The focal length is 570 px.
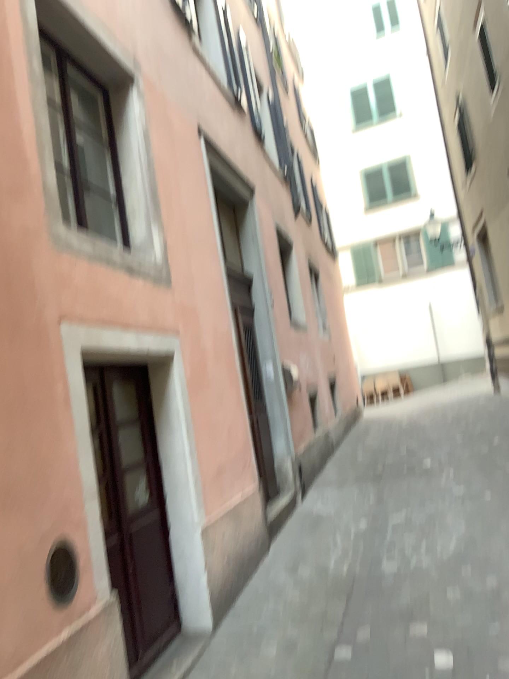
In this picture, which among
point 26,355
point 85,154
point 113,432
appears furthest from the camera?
point 85,154

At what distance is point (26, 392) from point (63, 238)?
2.54 ft

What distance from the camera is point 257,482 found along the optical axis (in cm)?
486

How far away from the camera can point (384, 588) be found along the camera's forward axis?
366 cm

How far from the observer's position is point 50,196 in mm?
2469

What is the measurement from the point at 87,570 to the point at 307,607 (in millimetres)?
1791

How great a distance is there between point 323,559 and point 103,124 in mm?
3505

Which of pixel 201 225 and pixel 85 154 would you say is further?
pixel 201 225

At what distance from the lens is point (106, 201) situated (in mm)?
3809

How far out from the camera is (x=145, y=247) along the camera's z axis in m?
3.49

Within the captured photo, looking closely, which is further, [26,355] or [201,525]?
[201,525]

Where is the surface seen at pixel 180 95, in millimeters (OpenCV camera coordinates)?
(-637, -2048, 4816)

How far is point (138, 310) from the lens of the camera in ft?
10.2

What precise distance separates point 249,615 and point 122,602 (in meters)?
0.97

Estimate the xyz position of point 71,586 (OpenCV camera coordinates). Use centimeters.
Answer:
(-69, 93, 214)

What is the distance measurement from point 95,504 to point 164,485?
3.50 ft

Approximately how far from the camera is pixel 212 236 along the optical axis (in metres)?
4.68

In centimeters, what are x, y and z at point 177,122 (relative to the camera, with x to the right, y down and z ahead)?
(-61, -168, 443)

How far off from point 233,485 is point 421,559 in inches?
56.6

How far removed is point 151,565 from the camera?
3160 millimetres

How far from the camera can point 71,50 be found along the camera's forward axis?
3182 millimetres

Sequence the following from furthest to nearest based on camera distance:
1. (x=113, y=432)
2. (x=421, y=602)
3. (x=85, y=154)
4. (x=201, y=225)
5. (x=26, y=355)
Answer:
(x=201, y=225) → (x=85, y=154) → (x=421, y=602) → (x=113, y=432) → (x=26, y=355)
